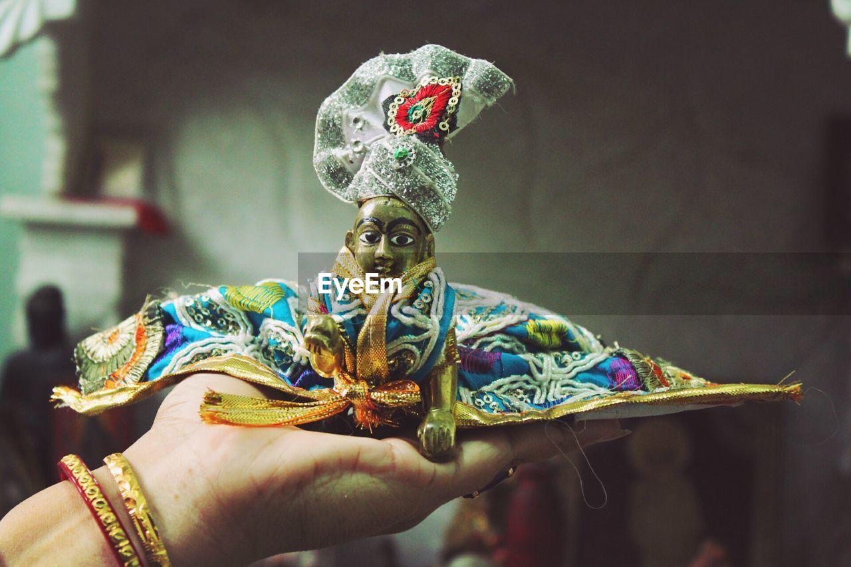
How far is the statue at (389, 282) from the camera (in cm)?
46.9
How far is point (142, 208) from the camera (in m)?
0.84
